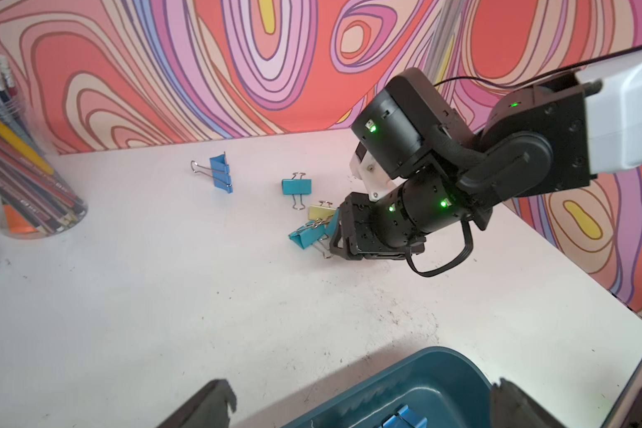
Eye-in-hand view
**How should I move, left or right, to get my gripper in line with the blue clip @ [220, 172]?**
Left

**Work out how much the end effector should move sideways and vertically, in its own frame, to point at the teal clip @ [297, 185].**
Left by 10.7 cm / down by 5.7 cm

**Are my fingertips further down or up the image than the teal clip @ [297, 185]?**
Down

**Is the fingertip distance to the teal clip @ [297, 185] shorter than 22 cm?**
No

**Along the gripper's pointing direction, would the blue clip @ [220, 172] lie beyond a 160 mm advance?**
Yes

